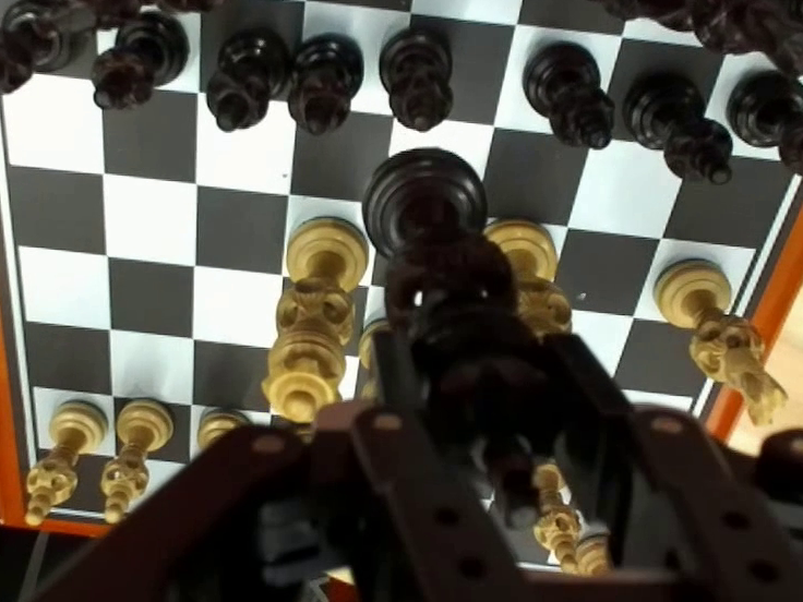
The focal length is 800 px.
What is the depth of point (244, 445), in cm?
11.7
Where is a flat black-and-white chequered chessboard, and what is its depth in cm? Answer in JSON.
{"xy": [148, 220], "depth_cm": 34.7}
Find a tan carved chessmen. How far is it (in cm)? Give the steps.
Pixel: (314, 310)
Opposite edges: (276, 312), (353, 328)
Apparent span = sqrt((353 - 276)^2 + (328 - 312)^2) = 79 px
Physical span ≈ 3.0 cm
Depth = focal length * physical span / apparent span = 800 * 3.0 / 79 = 30.4 cm
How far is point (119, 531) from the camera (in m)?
0.099
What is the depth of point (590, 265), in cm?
34.5
